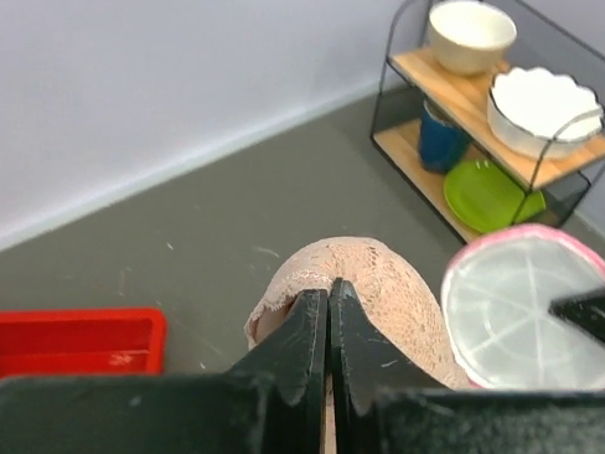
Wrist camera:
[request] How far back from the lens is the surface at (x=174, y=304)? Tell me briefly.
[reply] Roughly 63.7 centimeters from the viewpoint.
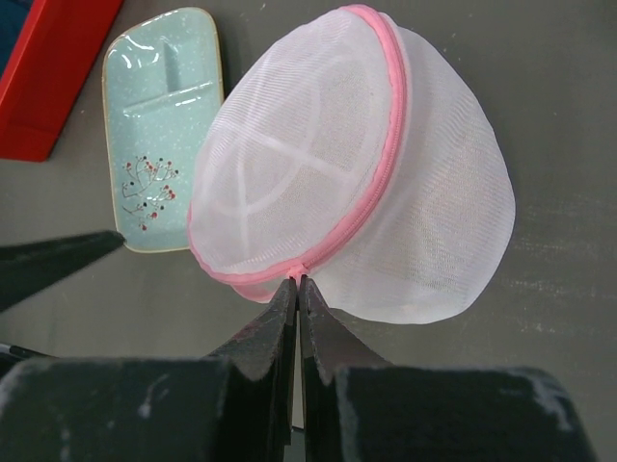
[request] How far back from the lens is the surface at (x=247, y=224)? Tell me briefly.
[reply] Roughly 19.3 centimeters from the viewpoint.
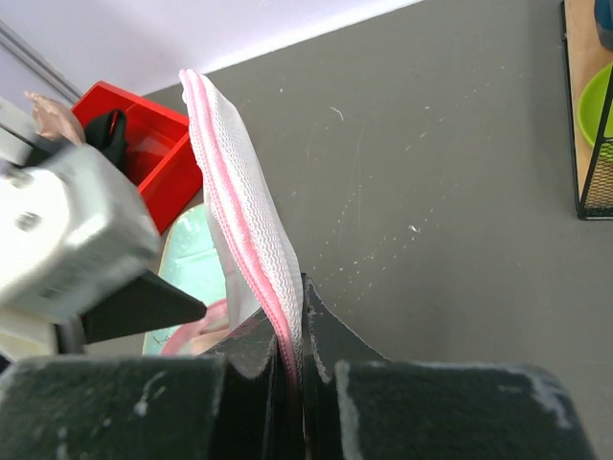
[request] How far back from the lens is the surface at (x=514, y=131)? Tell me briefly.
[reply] Roughly 37.1 centimeters from the viewpoint.
